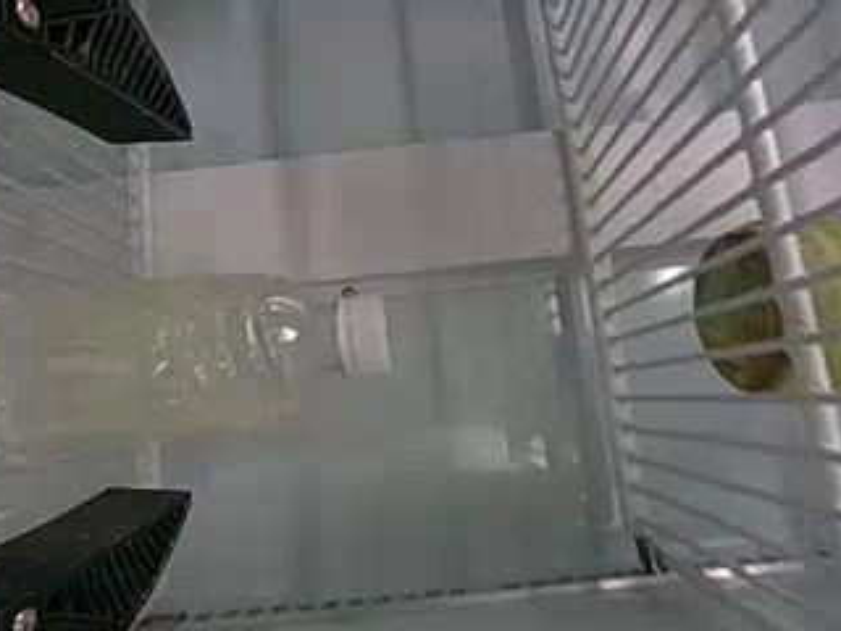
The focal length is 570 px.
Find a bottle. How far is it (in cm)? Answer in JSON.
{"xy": [116, 364], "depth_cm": 19.8}
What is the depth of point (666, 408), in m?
0.348
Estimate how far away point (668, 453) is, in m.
0.343
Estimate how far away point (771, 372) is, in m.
0.201
